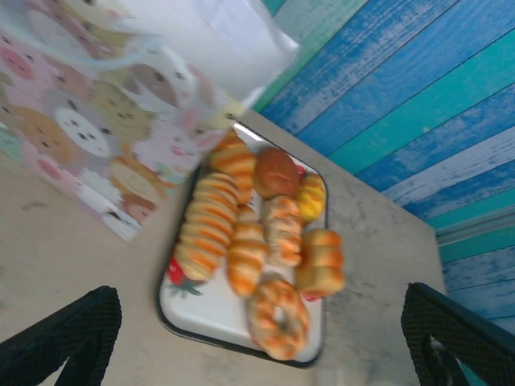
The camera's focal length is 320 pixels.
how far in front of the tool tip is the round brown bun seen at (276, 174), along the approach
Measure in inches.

15.6 in in the pointing direction.

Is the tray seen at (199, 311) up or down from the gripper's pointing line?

Shift down.

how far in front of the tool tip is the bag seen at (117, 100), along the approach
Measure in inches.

5.9 in in the pointing direction.

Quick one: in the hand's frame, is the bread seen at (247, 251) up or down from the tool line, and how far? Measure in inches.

The gripper should go 7.6 in down.

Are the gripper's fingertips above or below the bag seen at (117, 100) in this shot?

In the shot, the gripper's fingertips are below the bag seen at (117, 100).

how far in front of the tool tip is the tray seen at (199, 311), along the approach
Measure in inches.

8.3 in in the pointing direction.

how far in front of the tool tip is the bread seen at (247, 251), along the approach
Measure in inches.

10.9 in in the pointing direction.

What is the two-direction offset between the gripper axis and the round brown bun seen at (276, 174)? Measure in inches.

It's 1.0 in right and 5.2 in down.

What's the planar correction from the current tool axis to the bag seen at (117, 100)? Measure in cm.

Move the gripper 9.9 cm left and 3.3 cm up.

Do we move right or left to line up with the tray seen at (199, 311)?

Confirmed: left.

